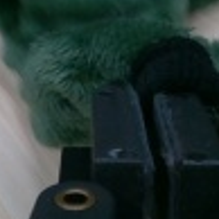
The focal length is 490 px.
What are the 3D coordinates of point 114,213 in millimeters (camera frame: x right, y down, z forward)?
(1, 14, 66)

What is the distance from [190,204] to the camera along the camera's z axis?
7.3 centimetres

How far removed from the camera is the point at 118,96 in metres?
0.094

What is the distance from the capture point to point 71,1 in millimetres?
176

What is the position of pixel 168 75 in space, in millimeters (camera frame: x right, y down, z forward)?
(11, -7, 96)

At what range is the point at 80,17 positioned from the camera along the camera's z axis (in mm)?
178

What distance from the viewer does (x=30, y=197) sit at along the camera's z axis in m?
0.168

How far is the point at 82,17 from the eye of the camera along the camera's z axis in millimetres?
178

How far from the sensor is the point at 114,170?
74mm

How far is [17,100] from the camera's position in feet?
0.624

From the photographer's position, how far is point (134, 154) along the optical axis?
7.5cm
